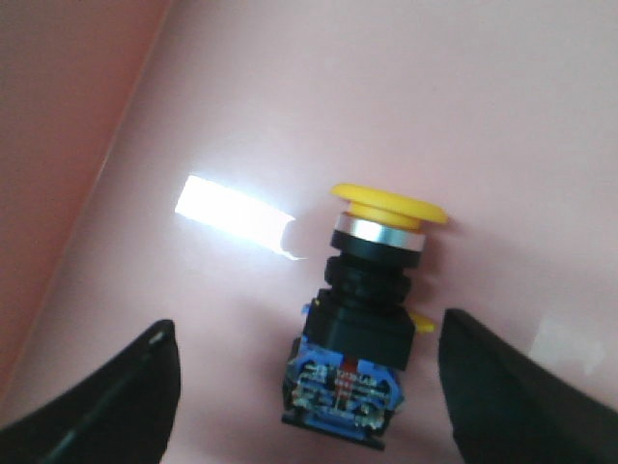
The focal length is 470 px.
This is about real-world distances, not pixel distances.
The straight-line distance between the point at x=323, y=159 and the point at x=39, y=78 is 98 mm.
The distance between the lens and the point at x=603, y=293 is 170 mm.
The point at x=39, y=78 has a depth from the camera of 157 mm.
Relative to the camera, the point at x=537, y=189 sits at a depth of 172 mm.
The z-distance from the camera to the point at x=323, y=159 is 172 mm.
